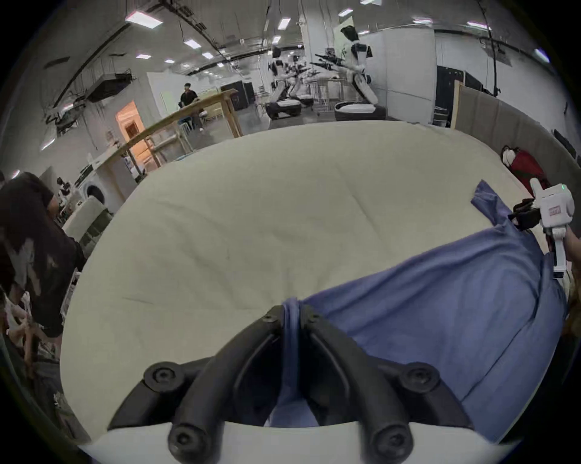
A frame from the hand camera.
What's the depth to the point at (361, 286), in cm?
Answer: approximately 15.6 cm
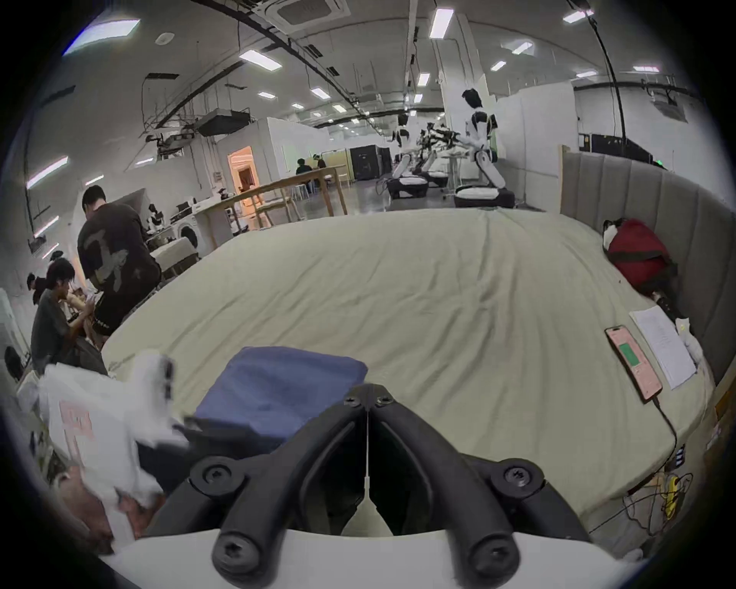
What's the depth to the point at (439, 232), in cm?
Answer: approximately 69.0 cm
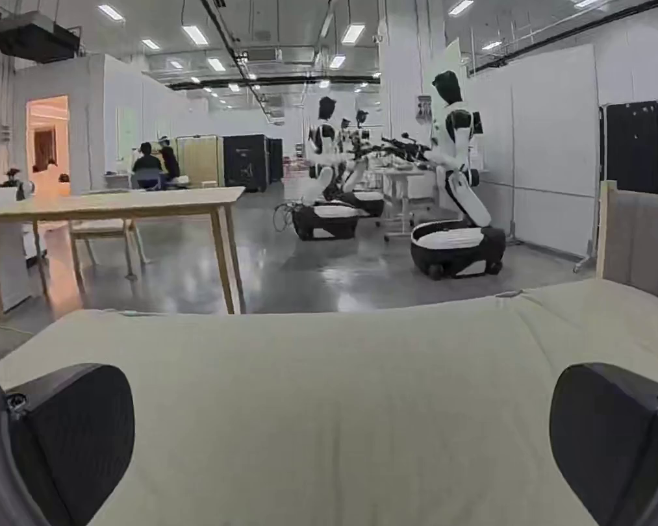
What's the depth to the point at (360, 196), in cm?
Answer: approximately 491.3 cm
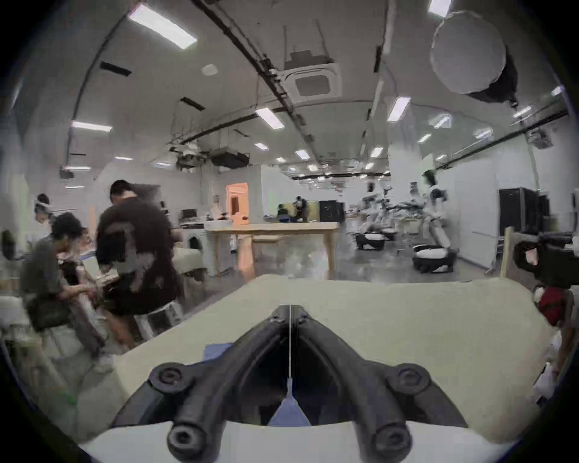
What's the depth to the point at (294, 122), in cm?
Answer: approximately 434.0 cm
